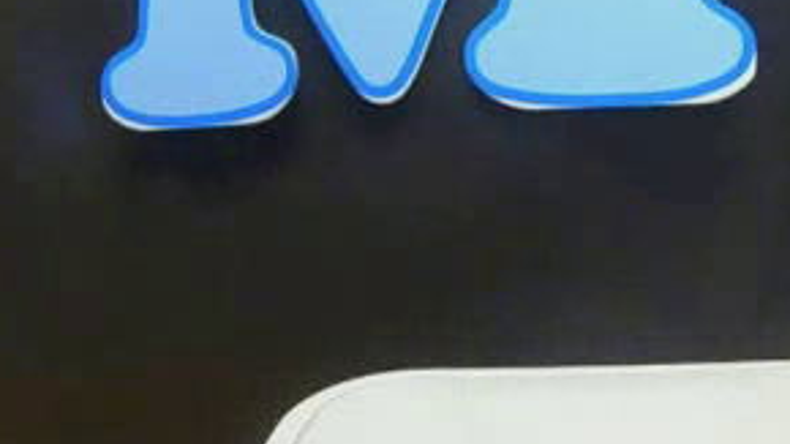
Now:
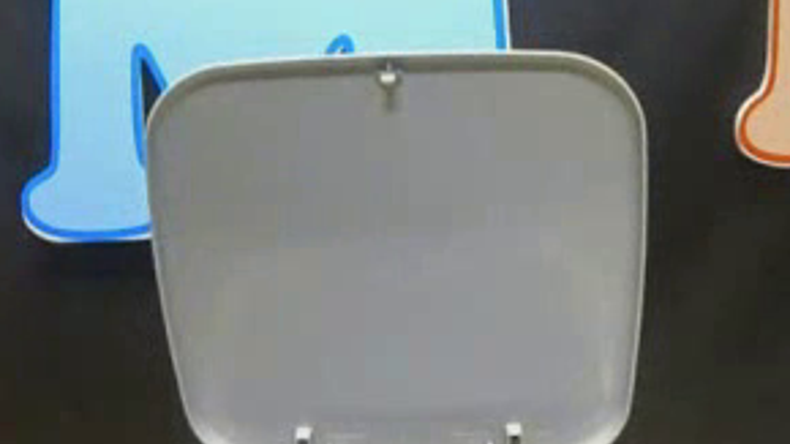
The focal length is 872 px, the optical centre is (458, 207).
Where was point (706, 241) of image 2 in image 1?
out of view
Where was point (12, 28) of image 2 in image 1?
out of view
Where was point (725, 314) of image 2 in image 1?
out of view
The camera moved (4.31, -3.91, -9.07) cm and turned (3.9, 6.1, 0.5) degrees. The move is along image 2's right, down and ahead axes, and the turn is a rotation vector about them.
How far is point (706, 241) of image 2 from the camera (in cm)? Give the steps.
Same point in image 1: out of view, so can't triangulate
Depth by eye ≈ 56.0 cm
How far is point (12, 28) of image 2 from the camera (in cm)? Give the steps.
Same point in image 1: out of view, so can't triangulate
Depth by eye ≈ 51.5 cm
